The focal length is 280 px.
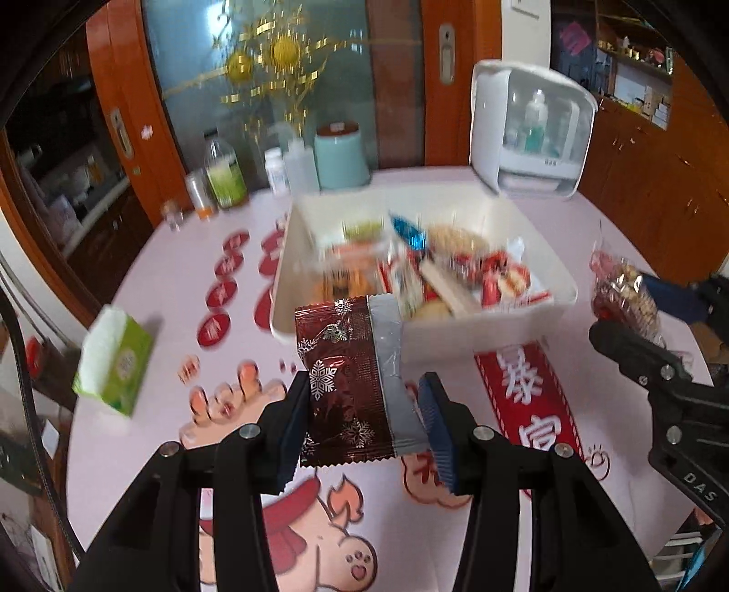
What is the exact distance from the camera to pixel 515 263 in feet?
0.99

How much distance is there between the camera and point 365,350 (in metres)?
0.12

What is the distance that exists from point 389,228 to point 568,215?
1.393 ft

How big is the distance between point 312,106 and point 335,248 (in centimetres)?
40.1

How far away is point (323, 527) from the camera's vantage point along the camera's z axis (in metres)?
0.20

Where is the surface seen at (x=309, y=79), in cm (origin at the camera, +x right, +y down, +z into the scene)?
(-11.3, -48.9, 44.3)

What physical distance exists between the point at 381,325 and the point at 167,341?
0.37 meters

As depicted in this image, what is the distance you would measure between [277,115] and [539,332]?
2.118 feet

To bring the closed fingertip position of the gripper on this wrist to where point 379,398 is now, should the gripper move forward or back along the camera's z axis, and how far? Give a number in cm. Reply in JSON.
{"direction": "back", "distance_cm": 2.9}

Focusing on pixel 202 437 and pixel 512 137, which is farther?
pixel 512 137

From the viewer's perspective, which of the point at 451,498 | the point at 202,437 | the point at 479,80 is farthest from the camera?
the point at 479,80

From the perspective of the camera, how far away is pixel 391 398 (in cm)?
10.1

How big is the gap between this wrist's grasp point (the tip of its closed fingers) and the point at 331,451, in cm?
4.2

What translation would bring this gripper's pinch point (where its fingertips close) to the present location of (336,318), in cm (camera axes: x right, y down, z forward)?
(-1.3, -3.0, 0.4)

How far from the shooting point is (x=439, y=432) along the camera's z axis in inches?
3.31

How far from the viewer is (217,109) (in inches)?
17.74

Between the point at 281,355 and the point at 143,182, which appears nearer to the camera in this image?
the point at 281,355

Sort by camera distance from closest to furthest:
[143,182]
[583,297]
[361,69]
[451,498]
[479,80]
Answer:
1. [451,498]
2. [583,297]
3. [479,80]
4. [361,69]
5. [143,182]

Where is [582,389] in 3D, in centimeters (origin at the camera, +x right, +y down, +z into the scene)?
(26.2, 9.6, 24.9)

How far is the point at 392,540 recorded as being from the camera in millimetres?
184

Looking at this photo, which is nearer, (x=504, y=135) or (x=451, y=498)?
(x=451, y=498)

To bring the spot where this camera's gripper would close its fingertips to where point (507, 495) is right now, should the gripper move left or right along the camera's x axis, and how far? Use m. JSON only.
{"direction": "right", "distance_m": 0.035}

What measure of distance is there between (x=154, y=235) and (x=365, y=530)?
2.473 ft

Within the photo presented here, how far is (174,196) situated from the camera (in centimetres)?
56.2

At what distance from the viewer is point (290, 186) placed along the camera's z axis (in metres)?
0.53

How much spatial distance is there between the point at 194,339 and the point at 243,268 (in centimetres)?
14.1

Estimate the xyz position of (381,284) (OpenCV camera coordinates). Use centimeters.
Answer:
(1.9, -2.3, 27.3)
